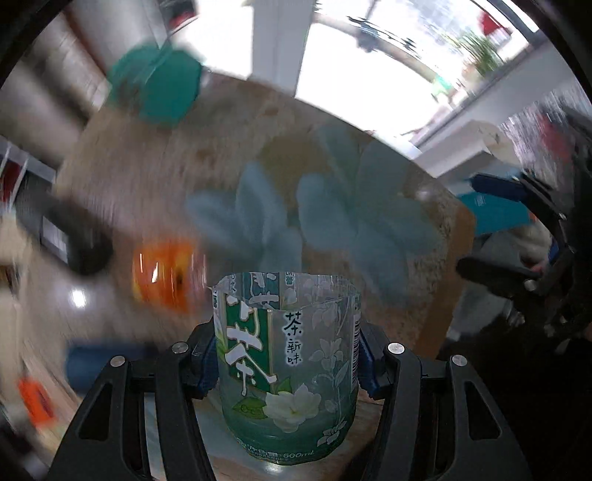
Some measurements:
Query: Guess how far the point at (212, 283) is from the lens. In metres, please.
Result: From the lens, the point at (212, 283) is about 0.227 m away.
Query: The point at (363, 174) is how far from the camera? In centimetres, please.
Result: The estimated depth of the point at (363, 174) from the camera is 26.4 cm.
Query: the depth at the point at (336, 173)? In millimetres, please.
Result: The point at (336, 173) is at a depth of 259 mm.
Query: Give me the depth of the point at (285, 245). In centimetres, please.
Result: The point at (285, 245) appears at a camera distance of 24.1 cm.
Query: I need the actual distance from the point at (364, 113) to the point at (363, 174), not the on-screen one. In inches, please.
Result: The vector from the point at (364, 113) to the point at (363, 174) has a length of 48.3 in.
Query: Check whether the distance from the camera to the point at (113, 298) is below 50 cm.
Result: Yes
